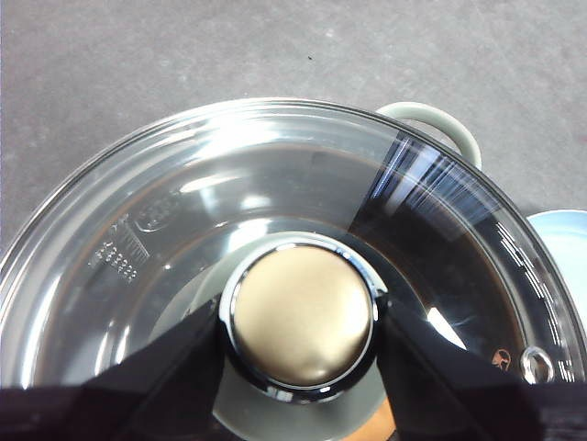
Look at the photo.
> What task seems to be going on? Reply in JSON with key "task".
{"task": "gripping the knob of a pot lid to lift or place it"}
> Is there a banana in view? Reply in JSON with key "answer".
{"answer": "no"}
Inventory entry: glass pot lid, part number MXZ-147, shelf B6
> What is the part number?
The part number is MXZ-147.
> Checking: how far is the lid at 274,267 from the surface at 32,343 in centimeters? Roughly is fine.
~12 centimeters.
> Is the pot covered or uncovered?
The pot is covered with a glass lid.
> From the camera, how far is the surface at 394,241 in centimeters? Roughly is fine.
~25 centimeters.
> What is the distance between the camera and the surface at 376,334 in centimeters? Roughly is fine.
~12 centimeters.
